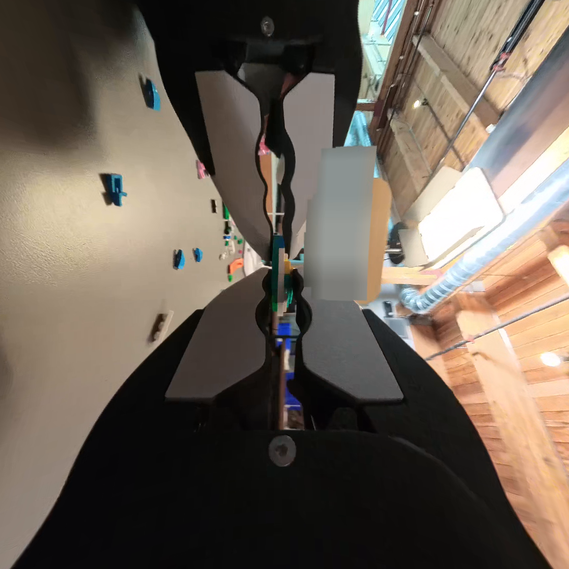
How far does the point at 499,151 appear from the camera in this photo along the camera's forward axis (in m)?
1.981

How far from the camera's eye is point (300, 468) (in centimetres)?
4.7

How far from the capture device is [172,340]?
0.079 m

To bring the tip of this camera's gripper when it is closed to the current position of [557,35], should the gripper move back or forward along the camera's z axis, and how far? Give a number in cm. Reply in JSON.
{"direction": "forward", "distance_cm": 217.7}

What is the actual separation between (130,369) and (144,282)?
2.11 inches

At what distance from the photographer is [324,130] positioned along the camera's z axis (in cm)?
12.0

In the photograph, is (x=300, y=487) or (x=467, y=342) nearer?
(x=300, y=487)

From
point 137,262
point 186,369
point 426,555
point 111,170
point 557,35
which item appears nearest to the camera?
point 426,555

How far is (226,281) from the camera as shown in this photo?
1.244ft

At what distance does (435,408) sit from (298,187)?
110 mm

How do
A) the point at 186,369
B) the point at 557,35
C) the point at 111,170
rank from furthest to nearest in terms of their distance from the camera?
1. the point at 557,35
2. the point at 111,170
3. the point at 186,369

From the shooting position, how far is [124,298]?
0.443 feet

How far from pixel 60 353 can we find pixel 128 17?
0.591 ft

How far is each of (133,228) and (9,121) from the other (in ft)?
0.221

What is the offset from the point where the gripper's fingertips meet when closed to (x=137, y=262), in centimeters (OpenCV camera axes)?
(-9.0, -0.4, 0.3)

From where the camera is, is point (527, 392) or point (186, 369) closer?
point (186, 369)

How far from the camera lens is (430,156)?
4329mm

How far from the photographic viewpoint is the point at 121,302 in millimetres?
132

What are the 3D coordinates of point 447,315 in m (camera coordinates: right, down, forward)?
(2.609, 0.494, 3.810)

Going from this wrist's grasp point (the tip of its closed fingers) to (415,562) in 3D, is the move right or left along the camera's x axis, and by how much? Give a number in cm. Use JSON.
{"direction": "right", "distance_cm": 2.0}

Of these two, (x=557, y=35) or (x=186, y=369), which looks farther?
(x=557, y=35)

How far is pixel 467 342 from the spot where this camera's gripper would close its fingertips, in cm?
325.0

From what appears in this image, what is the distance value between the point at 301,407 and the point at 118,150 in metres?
1.870

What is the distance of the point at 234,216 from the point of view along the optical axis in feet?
0.420

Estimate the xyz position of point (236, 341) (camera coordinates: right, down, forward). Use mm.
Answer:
(-16, 19, 79)

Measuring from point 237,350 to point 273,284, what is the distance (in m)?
0.052

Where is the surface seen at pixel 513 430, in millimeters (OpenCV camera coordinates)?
(2267, 1444, 2361)
